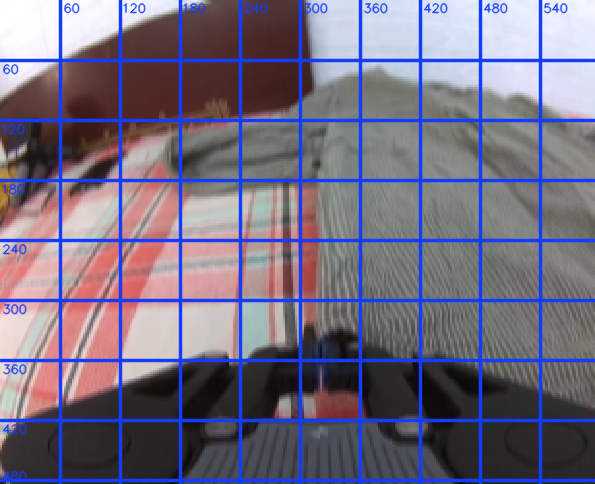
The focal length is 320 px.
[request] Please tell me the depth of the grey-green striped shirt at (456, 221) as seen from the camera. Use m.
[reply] 0.219 metres.
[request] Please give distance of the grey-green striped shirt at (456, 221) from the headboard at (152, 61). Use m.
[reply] 0.616 metres.
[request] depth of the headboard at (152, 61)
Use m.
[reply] 0.526 metres.
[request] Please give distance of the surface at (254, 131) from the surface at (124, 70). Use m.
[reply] 0.408 metres.
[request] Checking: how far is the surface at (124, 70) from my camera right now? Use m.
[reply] 0.531 metres.
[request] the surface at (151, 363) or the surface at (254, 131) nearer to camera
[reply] The surface at (151, 363).
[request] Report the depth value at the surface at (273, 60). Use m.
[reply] 0.536 metres.
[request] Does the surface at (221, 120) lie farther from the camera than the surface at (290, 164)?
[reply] Yes.
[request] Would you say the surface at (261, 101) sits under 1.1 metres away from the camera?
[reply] Yes.
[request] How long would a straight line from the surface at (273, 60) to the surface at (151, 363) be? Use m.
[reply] 0.549 metres.
